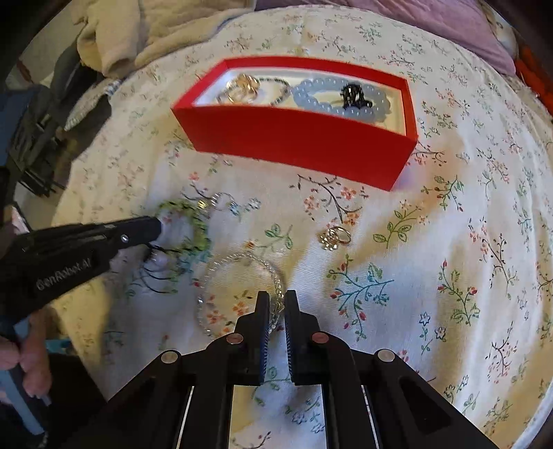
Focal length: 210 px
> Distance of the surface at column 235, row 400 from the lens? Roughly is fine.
11 cm
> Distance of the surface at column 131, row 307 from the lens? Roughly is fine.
14 cm
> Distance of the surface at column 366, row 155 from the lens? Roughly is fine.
12 cm
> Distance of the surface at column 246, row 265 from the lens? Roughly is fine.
14 cm
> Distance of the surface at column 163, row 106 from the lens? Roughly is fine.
23 cm
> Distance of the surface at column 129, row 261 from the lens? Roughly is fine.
16 cm
